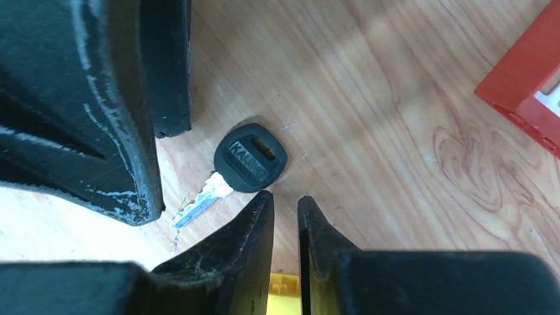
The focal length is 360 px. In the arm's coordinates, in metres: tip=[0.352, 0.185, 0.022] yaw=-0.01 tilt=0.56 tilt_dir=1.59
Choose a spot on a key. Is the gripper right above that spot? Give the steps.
Key: at (249, 154)
Where the gripper would land: (285, 193)
Gap right in the image: about -0.014 m
Gap up in the image: about 0.019 m
Image right, in the arm's axes = (cos(yaw), sin(yaw)) = (cos(-0.01), sin(-0.01)) = (1.000, -0.010)
Image up, in the arm's axes = (-sin(yaw), cos(yaw)) = (0.010, 1.000)
Move = gap right * image right + gap up * image up = -0.014 * (1.000, -0.010) + 0.019 * (0.010, 1.000) = (-0.014, 0.019) m
Goal = tip + move = (0.352, 0.185) + (-0.014, 0.019) = (0.338, 0.204) m
Distance to move = sqrt((-0.014)^2 + 0.019^2) = 0.024 m
Lined up (within 0.02 m)? 0.024 >= 0.02, so no
